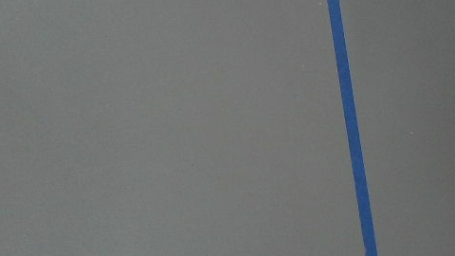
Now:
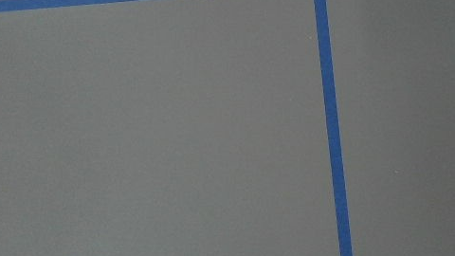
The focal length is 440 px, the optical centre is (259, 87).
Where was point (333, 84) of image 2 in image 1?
[344, 50]
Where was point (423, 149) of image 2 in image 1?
[436, 110]
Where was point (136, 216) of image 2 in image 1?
[154, 188]
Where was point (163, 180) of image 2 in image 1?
[180, 151]
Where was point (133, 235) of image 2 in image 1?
[152, 207]
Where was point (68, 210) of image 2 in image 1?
[86, 184]
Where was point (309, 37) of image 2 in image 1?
[319, 4]
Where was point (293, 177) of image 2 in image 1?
[308, 143]
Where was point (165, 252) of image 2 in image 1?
[184, 222]
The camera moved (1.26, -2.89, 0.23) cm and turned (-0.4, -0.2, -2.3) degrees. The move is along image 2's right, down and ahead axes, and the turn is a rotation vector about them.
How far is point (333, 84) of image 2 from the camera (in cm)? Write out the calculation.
In image 1: (344, 50)
Lens distortion: small
Corrected for the turn = (344, 50) rotated by (0.4, 0.2, 2.3) degrees = (347, 50)
Parallax in y = 50 - 84 = -34 px
Pixels from centre = 50 - 87 = -37 px
Depth = (focal length * move down - pixels from centre * move ahead) / parallax = (440 * (-2.89) - (-37) * 0.23) / (-34) = (-1271.6 - (-8.51)) / (-34) = -1263.09 / (-34) = 37.1 cm
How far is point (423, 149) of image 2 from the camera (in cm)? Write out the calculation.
In image 1: (436, 110)
Lens distortion: small
Corrected for the turn = (436, 110) rotated by (0.4, 0.2, 2.3) degrees = (437, 114)
Parallax in y = 114 - 149 = -35 px
Pixels from centre = 114 - 87 = 27 px
Depth = (focal length * move down - pixels from centre * move ahead) / parallax = (440 * (-2.89) - 27 * 0.23) / (-35) = (-1271.6 - 6.21) / (-35) = -1277.81 / (-35) = 36.5 cm
